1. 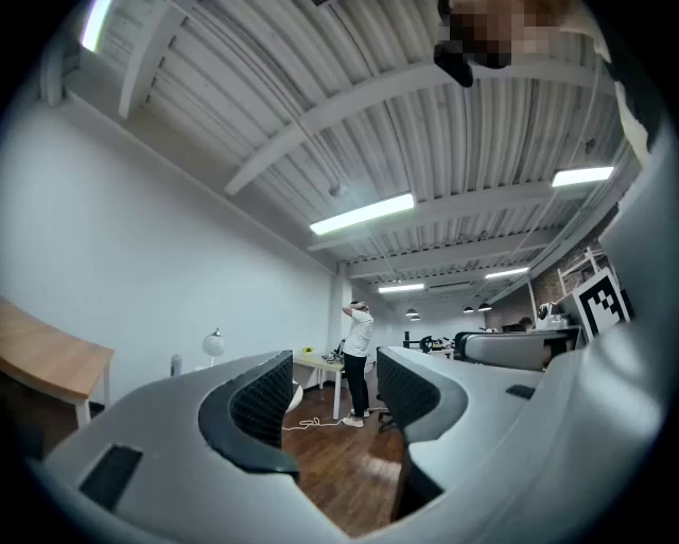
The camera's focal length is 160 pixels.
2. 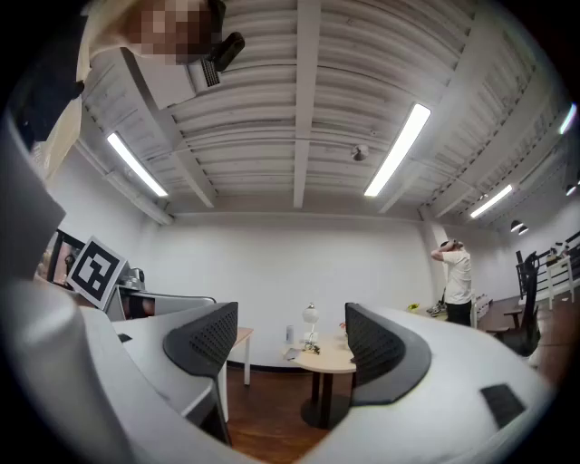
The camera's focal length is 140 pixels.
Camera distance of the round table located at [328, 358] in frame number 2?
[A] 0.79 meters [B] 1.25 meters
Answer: A
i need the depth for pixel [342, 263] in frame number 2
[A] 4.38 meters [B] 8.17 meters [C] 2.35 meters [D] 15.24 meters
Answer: C
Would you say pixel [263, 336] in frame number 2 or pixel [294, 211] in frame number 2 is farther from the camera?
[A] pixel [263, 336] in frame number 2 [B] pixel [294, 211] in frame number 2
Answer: B
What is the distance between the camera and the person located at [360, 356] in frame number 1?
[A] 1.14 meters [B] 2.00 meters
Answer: B
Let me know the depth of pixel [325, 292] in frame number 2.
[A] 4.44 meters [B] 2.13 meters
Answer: B
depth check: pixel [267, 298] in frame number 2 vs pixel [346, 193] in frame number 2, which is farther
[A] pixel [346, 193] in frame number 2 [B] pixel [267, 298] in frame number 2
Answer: A
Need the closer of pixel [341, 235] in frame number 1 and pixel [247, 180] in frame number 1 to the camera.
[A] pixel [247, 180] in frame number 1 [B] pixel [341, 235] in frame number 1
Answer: A
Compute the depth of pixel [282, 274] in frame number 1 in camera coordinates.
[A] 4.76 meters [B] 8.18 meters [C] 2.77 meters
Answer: C
